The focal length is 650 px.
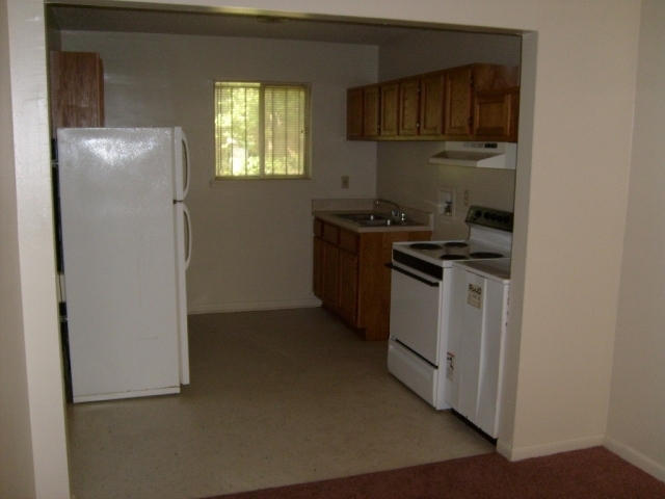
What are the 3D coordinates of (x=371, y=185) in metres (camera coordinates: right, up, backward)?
(0.38, 0.62, -6.32)

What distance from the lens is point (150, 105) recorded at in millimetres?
5578

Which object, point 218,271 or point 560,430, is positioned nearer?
point 560,430

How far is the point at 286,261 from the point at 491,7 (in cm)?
366

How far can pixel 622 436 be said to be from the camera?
10.7 ft

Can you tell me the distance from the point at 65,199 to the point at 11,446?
2027mm

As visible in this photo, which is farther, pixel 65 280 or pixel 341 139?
pixel 341 139

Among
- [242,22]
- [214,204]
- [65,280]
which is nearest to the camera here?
[65,280]

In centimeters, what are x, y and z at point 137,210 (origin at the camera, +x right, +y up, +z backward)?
(-114, 23, -382)

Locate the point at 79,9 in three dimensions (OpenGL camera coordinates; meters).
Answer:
(-1.75, 1.65, -4.51)

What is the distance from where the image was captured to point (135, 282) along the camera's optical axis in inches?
152

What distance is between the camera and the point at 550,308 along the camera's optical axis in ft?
10.4

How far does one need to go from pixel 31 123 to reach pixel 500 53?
2999 mm

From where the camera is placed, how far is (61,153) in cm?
365

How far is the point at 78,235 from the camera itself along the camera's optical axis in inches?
147

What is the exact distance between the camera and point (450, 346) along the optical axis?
12.1 ft

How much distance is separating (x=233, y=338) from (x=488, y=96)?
2738 millimetres

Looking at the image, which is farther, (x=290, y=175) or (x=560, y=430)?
(x=290, y=175)

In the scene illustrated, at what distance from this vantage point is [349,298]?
5.23m

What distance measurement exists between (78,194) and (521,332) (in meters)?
2.52

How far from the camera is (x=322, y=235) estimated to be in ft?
19.3

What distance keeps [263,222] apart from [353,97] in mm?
1409

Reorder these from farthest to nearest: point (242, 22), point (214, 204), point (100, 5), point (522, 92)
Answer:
point (214, 204) > point (242, 22) > point (522, 92) > point (100, 5)
